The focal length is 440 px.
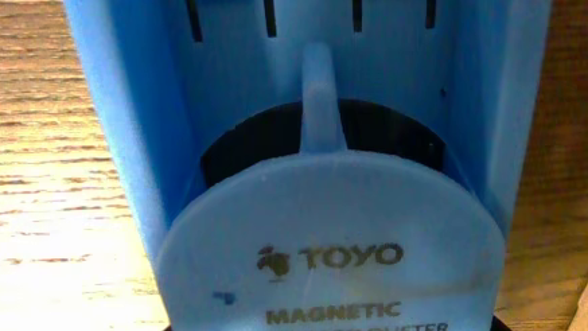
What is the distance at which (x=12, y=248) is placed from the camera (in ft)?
0.321

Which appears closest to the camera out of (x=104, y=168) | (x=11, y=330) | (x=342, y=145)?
(x=342, y=145)

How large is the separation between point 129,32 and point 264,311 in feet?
0.140

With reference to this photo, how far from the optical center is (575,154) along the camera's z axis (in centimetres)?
8.0

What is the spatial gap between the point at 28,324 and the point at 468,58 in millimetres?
113

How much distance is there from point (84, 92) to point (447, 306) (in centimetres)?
7.0

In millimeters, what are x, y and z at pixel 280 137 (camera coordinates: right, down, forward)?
(-2, -5, 75)

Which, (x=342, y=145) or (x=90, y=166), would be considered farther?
(x=90, y=166)

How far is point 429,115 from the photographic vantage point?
2.86 inches

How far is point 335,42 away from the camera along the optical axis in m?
0.069

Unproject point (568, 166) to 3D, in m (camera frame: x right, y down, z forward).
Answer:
(0.054, 0.000, 0.081)

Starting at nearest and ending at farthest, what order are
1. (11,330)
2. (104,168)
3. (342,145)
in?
(342,145) < (104,168) < (11,330)

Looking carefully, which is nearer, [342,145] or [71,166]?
[342,145]

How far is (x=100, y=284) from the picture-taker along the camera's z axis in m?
0.102

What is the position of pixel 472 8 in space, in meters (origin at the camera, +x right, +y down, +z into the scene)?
(0.026, -0.023, 0.061)

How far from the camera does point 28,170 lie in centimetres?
8.8

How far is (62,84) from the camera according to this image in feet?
0.259

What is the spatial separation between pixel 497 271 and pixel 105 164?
0.234 feet

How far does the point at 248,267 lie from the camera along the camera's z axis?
2.46 inches

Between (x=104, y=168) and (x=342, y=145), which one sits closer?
(x=342, y=145)

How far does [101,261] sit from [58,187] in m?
0.019

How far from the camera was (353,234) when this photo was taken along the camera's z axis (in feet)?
0.195

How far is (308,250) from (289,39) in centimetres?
3.3
